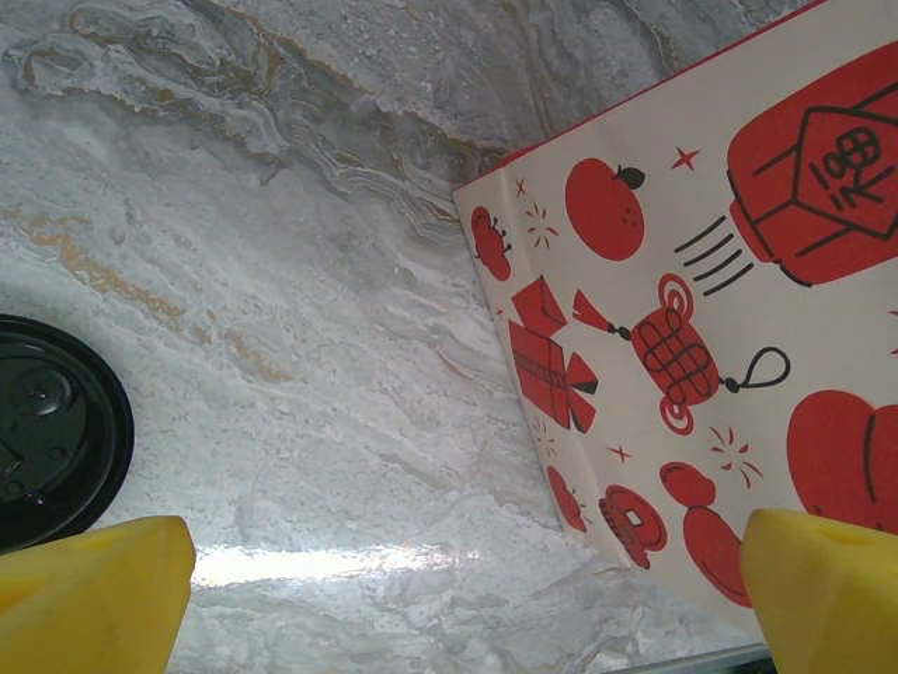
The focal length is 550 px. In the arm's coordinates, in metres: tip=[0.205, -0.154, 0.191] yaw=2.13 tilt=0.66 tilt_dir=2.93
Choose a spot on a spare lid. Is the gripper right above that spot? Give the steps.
Spare lid: at (51, 427)
Going straight down, the gripper lands at: (277, 418)
Error right in the image ≈ -0.086 m
Error up in the image ≈ 0.003 m
Image right, in the arm's axes = (cos(yaw), sin(yaw)) = (cos(2.13), sin(2.13)) = (-0.531, 0.848)
Image up, in the arm's axes = (-sin(yaw), cos(yaw)) = (-0.848, -0.531)
Move = error right · image right + error up · image up = -0.086 · (-0.531, 0.848) + 0.003 · (-0.848, -0.531) = (0.043, -0.075) m
Target = tip + move = (0.205, -0.154) + (0.043, -0.075) = (0.248, -0.229) m
Length of the move = √(0.043² + (-0.075)²) = 0.086 m
Lined up (within 0.02 m)? 0.086 ≥ 0.02, so no
